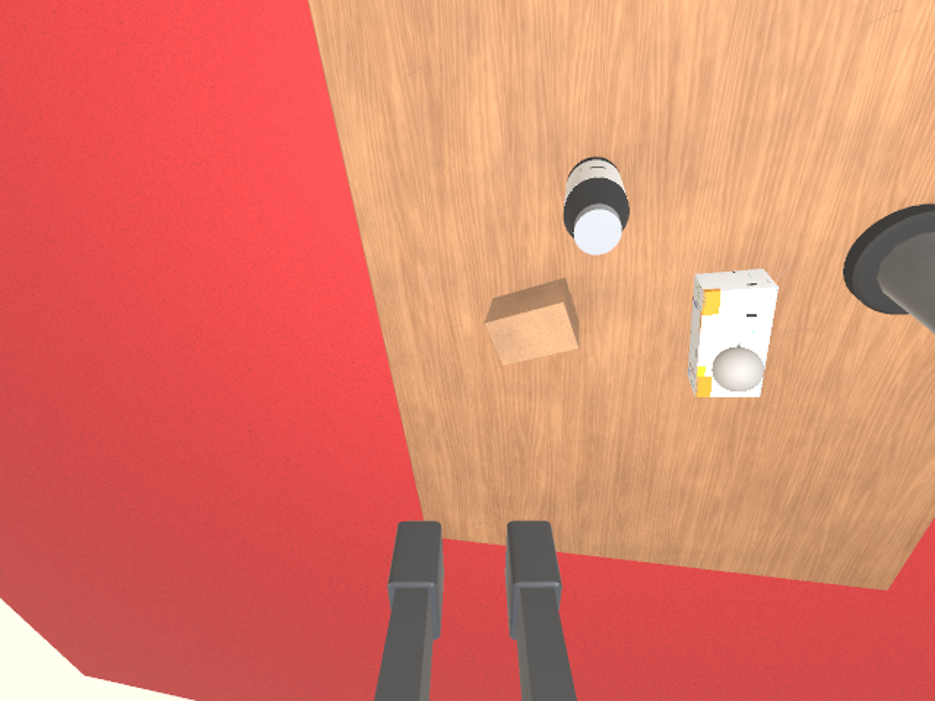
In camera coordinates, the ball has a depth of 39 cm.
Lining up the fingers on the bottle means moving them 8 cm right and 3 cm up.
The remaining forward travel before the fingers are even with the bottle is 23 cm.
